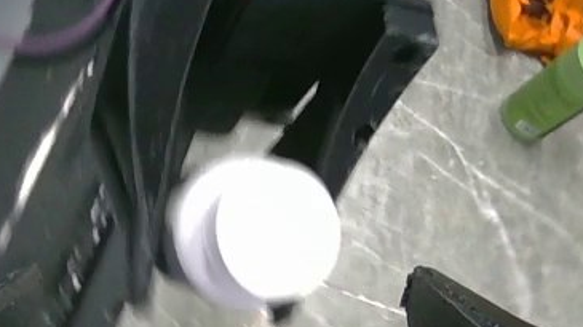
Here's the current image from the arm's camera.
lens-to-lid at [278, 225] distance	18 centimeters
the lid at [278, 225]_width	4 centimeters
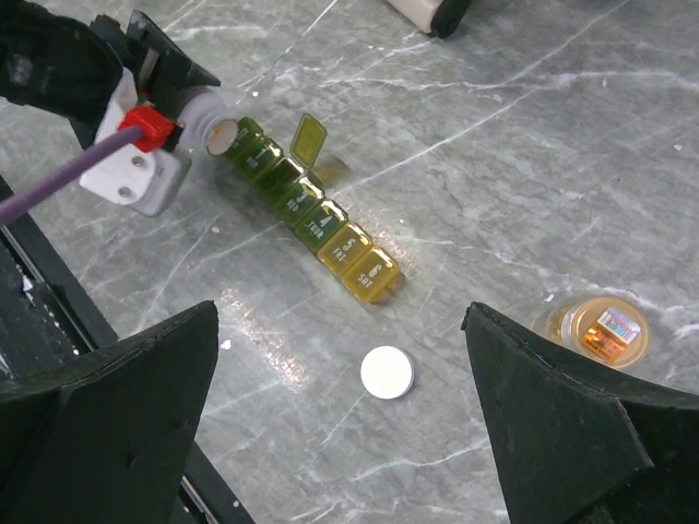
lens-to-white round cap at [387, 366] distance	32 centimeters
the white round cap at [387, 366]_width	4 centimeters
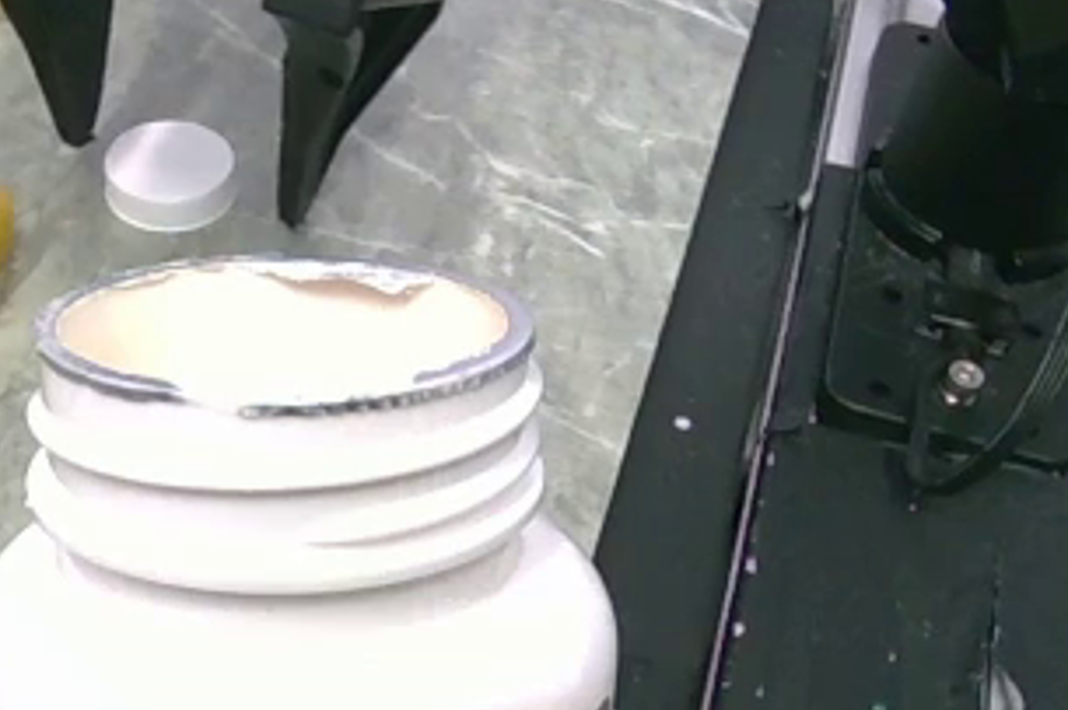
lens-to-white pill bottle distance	9 centimeters
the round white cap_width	4 centimeters
